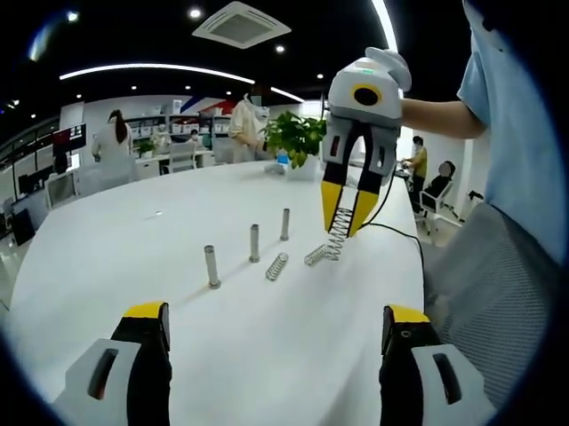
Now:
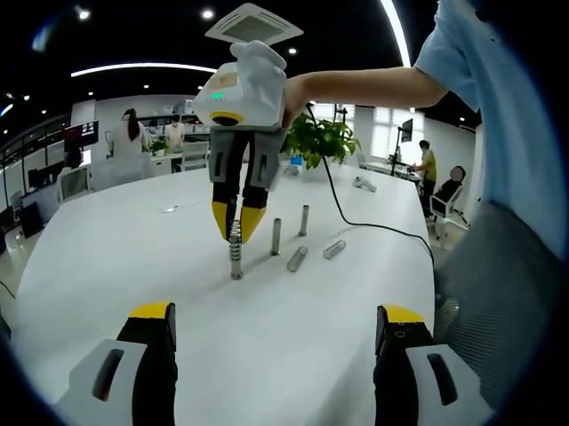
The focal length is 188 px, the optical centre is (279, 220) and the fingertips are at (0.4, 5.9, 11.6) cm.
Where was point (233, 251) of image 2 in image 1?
[208, 260]
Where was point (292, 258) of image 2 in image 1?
[272, 266]
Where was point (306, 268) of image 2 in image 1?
[286, 275]
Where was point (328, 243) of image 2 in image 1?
[311, 248]
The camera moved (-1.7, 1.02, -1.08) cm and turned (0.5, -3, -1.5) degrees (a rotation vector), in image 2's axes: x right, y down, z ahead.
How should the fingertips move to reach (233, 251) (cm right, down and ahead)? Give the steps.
In image 1: (208, 260)
Lens distortion: too large to triangulate
Depth ≈ 21.2 cm
Right of the camera ≈ -5.4 cm
Down from the camera ≈ 3.6 cm
Offset = (right, down, depth) - fingertips = (-5.4, 3.6, 21.2) - (0.4, 5.9, 11.6) = (-5.8, -2.3, 9.6) cm
Is that point where the fingertips would close? no
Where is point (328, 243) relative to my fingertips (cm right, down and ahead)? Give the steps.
In image 1: (311, 248)
Lens distortion: small
With the camera's turn undone = (311, 248) rotated by (-0.5, 3, 1.5) degrees = (321, 251)
Shift in y = 251 - 243 = 8 px, too small to triangulate
Depth ≈ 33.4 cm
Right of the camera ≈ 8.9 cm
Down from the camera ≈ 4.2 cm
Offset = (right, down, depth) - fingertips = (8.9, 4.2, 33.4) - (0.4, 5.9, 11.6) = (8.5, -1.7, 21.8) cm
Is that point where the fingertips would close? no
